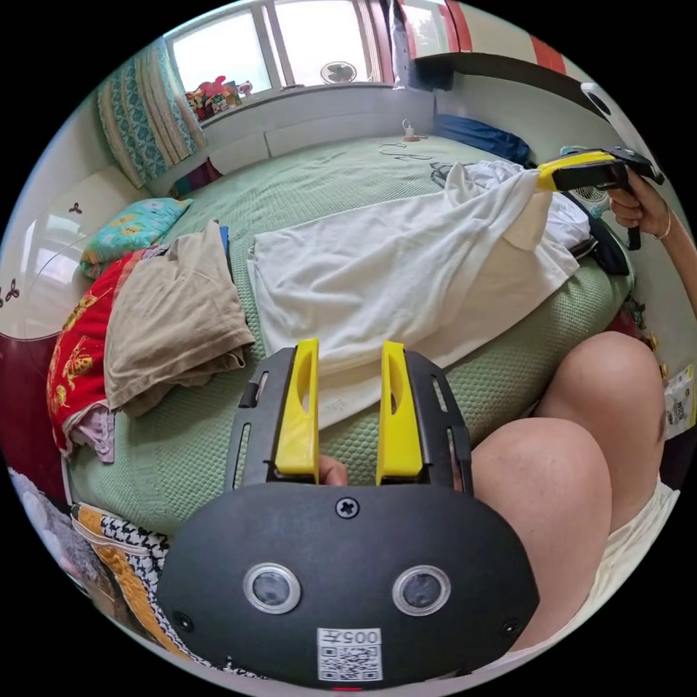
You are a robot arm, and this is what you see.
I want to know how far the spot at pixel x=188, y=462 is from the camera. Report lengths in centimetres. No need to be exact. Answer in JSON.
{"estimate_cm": 22}
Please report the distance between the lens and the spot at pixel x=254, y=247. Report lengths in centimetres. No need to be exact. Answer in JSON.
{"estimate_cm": 36}
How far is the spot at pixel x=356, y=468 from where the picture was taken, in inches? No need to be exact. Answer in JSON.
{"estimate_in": 8}
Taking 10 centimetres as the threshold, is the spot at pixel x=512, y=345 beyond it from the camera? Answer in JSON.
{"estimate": true}
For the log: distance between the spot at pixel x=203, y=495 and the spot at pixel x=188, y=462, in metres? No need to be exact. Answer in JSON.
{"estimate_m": 0.05}
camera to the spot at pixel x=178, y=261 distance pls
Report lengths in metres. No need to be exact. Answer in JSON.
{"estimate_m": 0.33}
